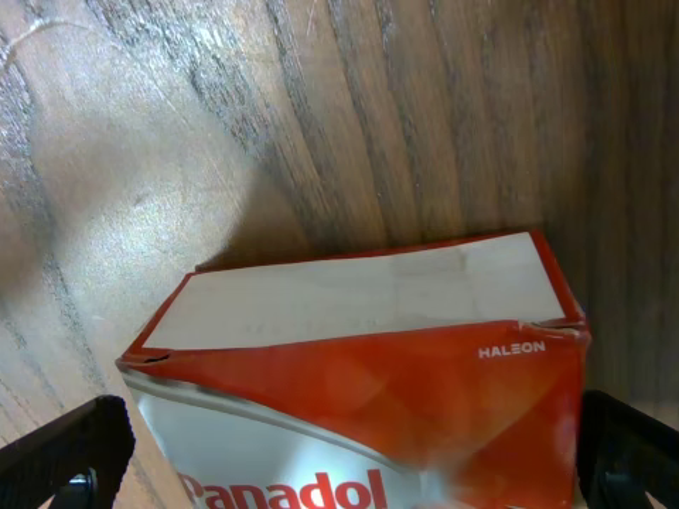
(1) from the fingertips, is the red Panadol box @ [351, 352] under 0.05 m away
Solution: Yes
